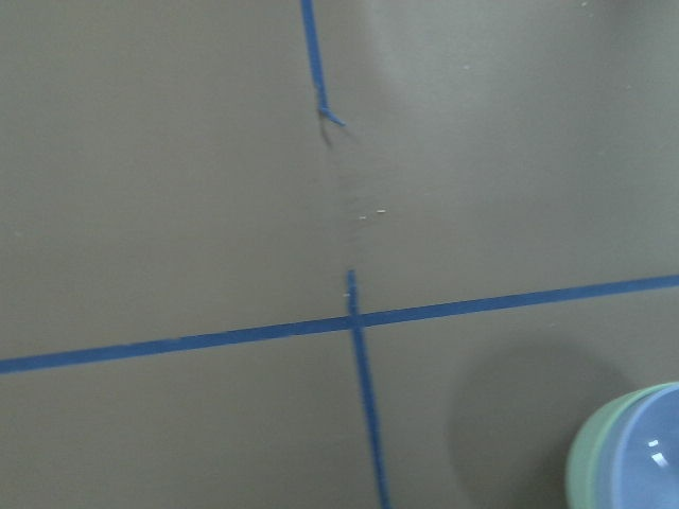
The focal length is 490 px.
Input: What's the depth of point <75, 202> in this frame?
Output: Estimated at 36.9 centimetres.
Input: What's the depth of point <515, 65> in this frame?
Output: Estimated at 43.5 centimetres.
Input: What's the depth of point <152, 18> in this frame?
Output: Estimated at 40.4 centimetres.
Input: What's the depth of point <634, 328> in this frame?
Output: Estimated at 39.8 centimetres.
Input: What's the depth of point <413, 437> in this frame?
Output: Estimated at 36.0 centimetres.
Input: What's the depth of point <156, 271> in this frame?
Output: Estimated at 36.5 centimetres.
